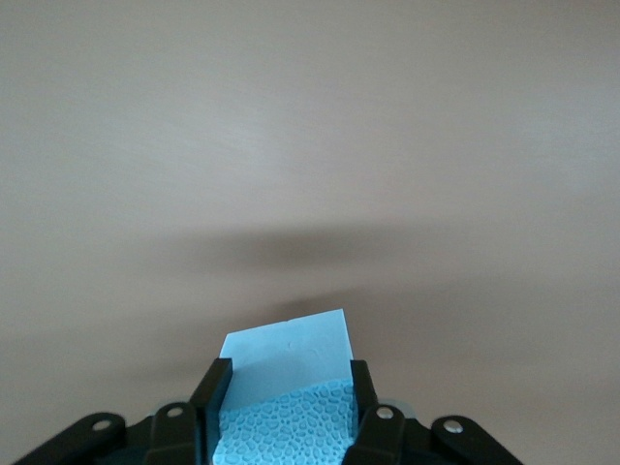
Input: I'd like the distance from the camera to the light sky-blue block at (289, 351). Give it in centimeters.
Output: Roughly 16.1 cm.
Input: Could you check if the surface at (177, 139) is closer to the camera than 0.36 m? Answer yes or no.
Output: Yes.
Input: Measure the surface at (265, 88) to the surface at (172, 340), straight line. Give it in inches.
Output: They're about 7.9 in apart.
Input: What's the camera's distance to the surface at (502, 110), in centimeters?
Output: I'd estimate 29.0 cm.
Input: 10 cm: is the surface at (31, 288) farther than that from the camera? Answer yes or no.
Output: Yes.
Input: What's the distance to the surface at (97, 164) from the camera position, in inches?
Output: I'd say 10.3 in.
